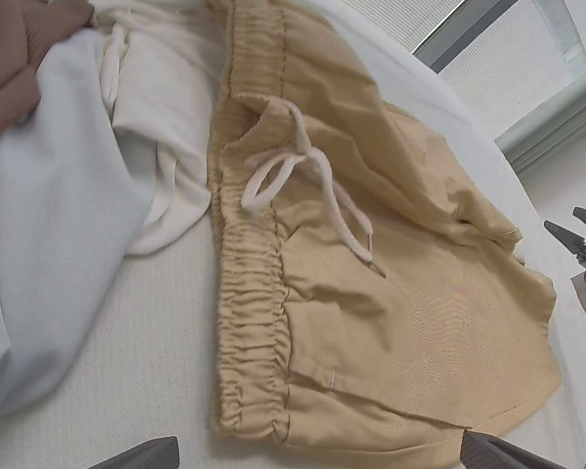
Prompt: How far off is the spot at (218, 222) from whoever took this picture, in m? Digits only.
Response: 0.152

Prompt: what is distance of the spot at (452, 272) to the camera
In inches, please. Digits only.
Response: 10.6

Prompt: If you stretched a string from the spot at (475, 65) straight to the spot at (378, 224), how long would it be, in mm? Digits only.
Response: 1530

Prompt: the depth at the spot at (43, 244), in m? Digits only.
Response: 0.085

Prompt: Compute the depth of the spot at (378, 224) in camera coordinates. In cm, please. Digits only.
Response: 22.0

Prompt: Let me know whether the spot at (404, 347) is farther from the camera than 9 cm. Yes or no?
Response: Yes

